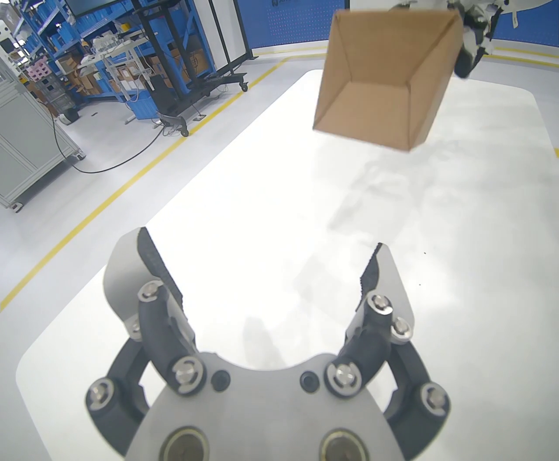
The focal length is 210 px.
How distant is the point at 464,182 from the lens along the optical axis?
0.301m

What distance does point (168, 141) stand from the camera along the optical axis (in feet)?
6.695

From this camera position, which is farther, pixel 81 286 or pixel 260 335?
pixel 81 286

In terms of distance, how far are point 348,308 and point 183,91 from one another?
2944 millimetres

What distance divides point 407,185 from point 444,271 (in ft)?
0.478

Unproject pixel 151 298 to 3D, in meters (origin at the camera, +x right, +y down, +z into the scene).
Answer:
(-0.044, 0.024, 0.078)

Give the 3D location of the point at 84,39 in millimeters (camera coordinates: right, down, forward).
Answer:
(-2099, -2230, 2107)

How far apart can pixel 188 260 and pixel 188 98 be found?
2.481 metres

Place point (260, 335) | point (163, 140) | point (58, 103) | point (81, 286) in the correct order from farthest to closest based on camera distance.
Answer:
point (58, 103), point (163, 140), point (81, 286), point (260, 335)

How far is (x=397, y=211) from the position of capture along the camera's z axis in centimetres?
29.3

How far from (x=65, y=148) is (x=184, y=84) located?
1.601m

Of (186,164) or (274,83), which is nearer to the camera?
(186,164)

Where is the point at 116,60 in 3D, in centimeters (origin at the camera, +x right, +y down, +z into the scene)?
(-178.6, -205.6, 228.9)

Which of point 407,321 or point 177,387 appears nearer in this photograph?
point 177,387

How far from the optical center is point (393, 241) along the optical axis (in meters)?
0.267

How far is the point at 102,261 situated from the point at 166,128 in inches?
66.66

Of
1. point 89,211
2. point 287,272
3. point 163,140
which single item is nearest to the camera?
point 287,272

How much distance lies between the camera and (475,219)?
0.861ft

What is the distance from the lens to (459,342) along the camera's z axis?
0.622ft

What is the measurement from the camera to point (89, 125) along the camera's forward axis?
319.0cm

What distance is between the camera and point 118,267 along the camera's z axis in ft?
0.266

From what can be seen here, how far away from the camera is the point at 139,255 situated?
0.087 metres

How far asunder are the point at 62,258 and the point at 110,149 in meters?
1.534
